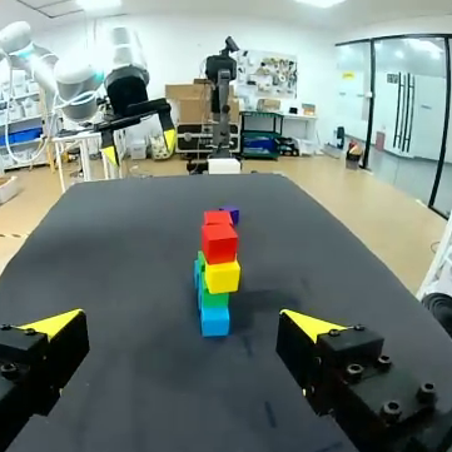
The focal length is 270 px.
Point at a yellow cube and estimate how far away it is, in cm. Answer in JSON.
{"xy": [222, 277], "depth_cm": 26.2}
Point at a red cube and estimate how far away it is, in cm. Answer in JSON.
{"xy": [218, 237], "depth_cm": 25.7}
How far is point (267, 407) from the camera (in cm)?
19.8
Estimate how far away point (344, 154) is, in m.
4.180
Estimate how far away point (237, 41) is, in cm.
366.3
